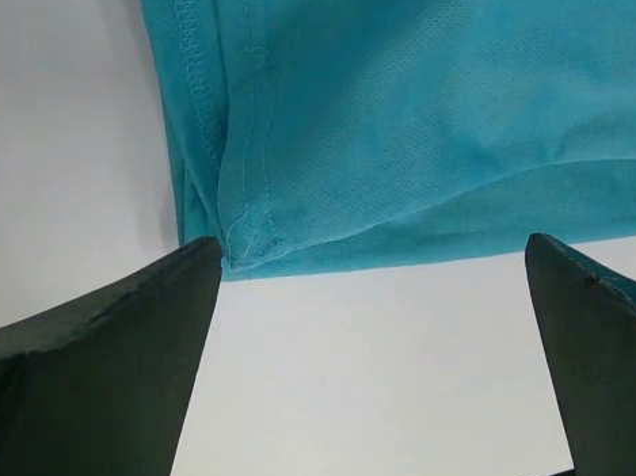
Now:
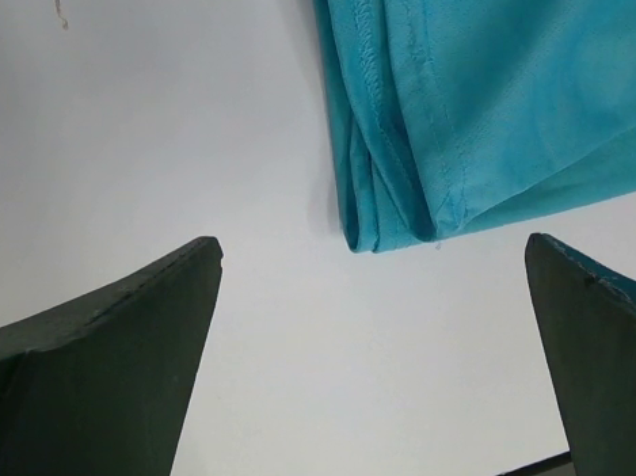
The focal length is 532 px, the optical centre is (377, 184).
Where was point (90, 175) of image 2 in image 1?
[1, 222]
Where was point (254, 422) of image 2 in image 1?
[203, 452]
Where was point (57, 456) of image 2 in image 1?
on the gripper
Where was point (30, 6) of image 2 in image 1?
out of view
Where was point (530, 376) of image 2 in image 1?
[504, 406]
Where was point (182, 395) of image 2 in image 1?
on the gripper
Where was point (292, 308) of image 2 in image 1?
[234, 345]
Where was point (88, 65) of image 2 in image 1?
out of view
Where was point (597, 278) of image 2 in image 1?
on the gripper
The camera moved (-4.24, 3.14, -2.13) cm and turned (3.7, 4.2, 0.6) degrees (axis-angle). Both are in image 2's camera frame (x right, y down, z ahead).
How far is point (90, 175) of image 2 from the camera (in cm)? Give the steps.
Same point in image 1: (1, 222)
Lens distortion: small
With the camera's turn undone = (1, 222) rotated by (-3.7, -4.2, -0.6) degrees = (-63, 264)
Parallax in x = -63 - 90 = -153 px
Pixels from centre = -63 - 377 = -440 px
Depth = (focal length * move right - pixels from centre * move ahead) / parallax = (532 * (-4.24) - (-440) * (-2.13)) / (-153) = (-2255.68 - 937.2) / (-153) = -3192.88 / (-153) = 20.9 cm
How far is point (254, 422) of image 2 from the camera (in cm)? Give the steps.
Same point in image 1: (203, 452)
Lens distortion: small
With the camera's turn undone = (203, 452) rotated by (-3.7, -4.2, -0.6) degrees = (155, 507)
Parallax in x = 155 - 254 = -99 px
Pixels from centre = 155 - 377 = -222 px
Depth = (focal length * move right - pixels from centre * move ahead) / parallax = (532 * (-4.24) - (-222) * (-2.13)) / (-99) = (-2255.68 - 472.86) / (-99) = -2728.54 / (-99) = 27.6 cm
